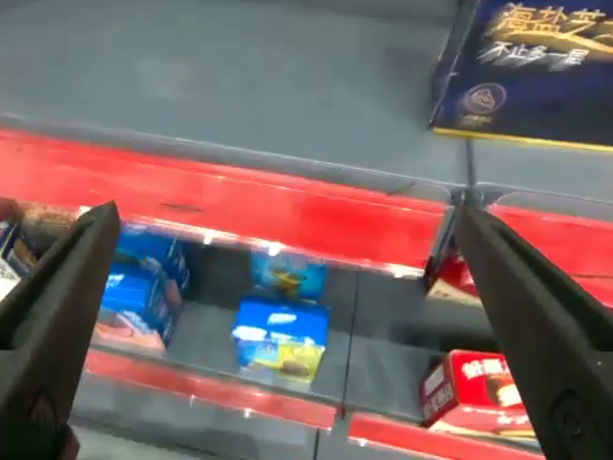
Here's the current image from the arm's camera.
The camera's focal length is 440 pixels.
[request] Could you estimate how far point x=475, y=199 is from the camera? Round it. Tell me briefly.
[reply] I'd say 21 centimetres.
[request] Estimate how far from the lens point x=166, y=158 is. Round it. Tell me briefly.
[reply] 21 centimetres.
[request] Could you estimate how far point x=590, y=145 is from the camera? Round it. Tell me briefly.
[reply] It's 22 centimetres away.
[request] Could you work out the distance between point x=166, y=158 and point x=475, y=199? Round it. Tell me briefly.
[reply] Just about 15 centimetres.
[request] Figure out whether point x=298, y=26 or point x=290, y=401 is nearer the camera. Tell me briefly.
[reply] Going with point x=298, y=26.
